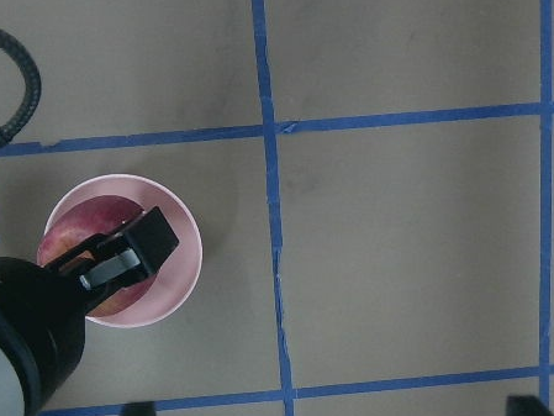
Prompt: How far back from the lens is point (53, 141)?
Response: Roughly 47.6cm.

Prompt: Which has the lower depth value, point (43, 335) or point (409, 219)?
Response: Pretty sure it's point (43, 335).

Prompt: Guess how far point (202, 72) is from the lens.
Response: It's 46.9cm away.

